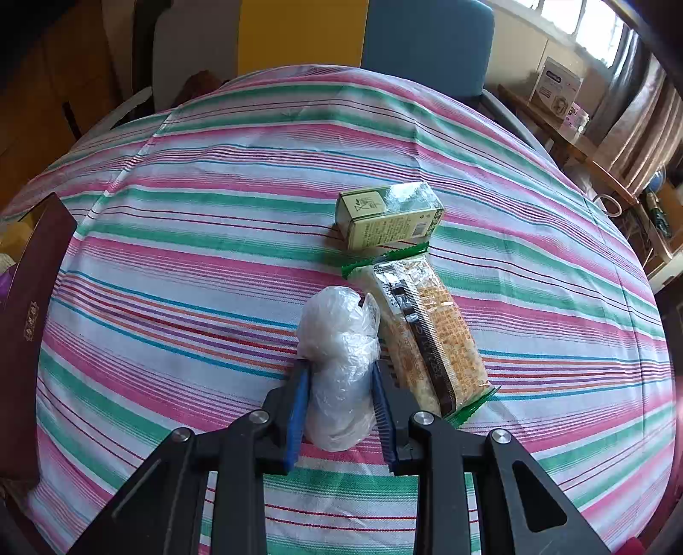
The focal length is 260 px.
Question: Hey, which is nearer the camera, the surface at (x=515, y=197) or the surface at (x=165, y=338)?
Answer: surface at (x=165, y=338)

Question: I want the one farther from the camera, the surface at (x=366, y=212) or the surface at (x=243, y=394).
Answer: surface at (x=366, y=212)

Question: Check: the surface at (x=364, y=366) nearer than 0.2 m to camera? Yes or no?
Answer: Yes.

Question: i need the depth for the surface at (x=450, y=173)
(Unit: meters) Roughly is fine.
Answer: 0.21

